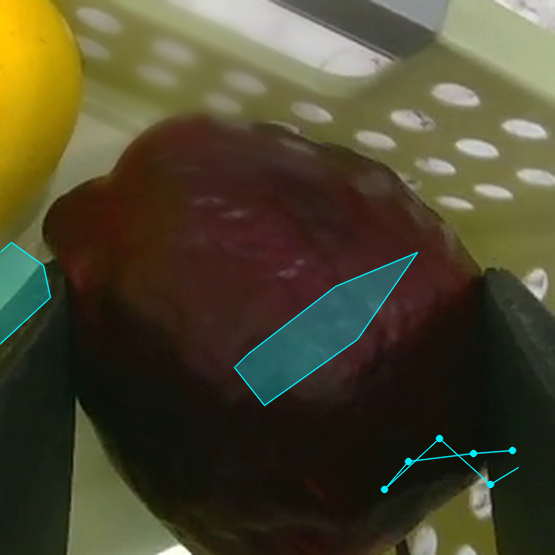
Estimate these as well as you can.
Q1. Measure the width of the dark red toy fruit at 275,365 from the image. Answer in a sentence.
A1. A grasp on the dark red toy fruit at 275,365 requires a jaw opening of about 0.06 m.

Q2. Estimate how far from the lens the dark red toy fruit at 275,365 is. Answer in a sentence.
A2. The distance between the lens and the dark red toy fruit at 275,365 is 0.11 m.

